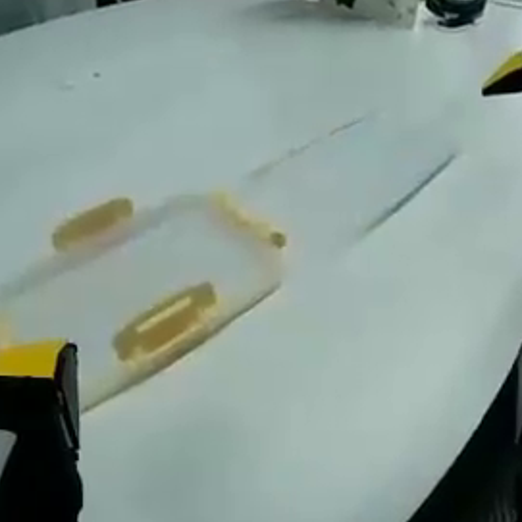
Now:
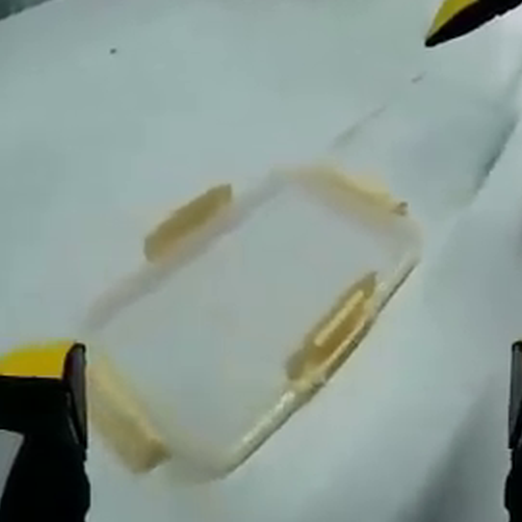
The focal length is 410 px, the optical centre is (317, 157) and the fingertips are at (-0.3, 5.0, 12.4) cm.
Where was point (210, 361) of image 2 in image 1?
[78, 336]
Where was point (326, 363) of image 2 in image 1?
[156, 352]
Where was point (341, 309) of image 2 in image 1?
[167, 308]
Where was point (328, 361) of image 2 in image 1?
[158, 351]
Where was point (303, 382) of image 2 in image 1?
[132, 363]
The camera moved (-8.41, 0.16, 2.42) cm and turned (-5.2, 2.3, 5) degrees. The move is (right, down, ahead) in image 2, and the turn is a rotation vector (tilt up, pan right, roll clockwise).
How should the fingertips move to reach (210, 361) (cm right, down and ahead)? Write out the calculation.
In image 1: (78, 336)
Lens distortion: too large to triangulate
Depth ~ 16.8 cm
Right of the camera ~ -5.0 cm
Down from the camera ~ 9.4 cm
Offset = (right, down, depth) - fingertips = (-5.0, 9.4, 16.8) - (-0.3, 5.0, 12.4) = (-4.7, 4.4, 4.4) cm
Would the fingertips close on that exact spot? no
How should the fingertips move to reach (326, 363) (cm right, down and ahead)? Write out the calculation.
In image 1: (156, 352)
Lens distortion: too large to triangulate
Depth ~ 15.6 cm
Right of the camera ~ 0.4 cm
Down from the camera ~ 8.6 cm
Offset = (right, down, depth) - fingertips = (0.4, 8.6, 15.6) - (-0.3, 5.0, 12.4) = (0.7, 3.6, 3.2) cm
Would the fingertips close on that exact spot? no
